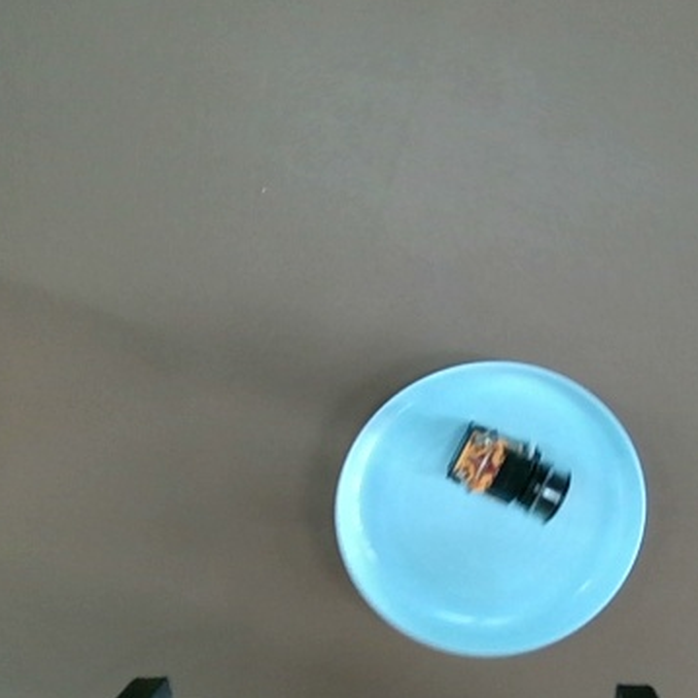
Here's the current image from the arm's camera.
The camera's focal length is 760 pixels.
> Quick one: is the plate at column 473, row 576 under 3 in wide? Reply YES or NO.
NO.
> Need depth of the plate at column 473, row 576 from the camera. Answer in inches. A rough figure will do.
19 in.
